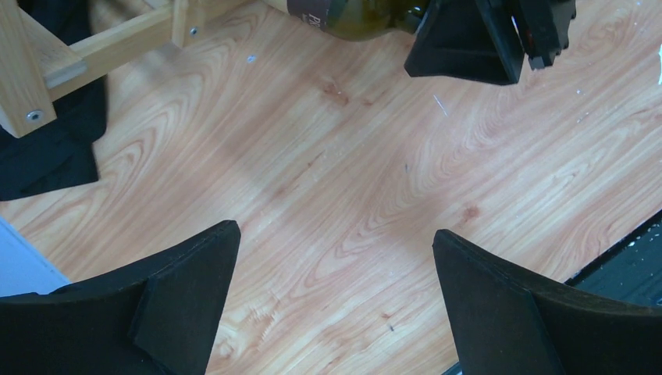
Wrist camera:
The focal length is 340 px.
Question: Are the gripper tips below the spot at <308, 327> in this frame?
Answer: no

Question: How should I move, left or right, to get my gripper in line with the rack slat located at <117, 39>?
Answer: left

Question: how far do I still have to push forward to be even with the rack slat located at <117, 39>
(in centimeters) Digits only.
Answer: 10

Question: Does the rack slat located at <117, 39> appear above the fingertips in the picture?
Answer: yes

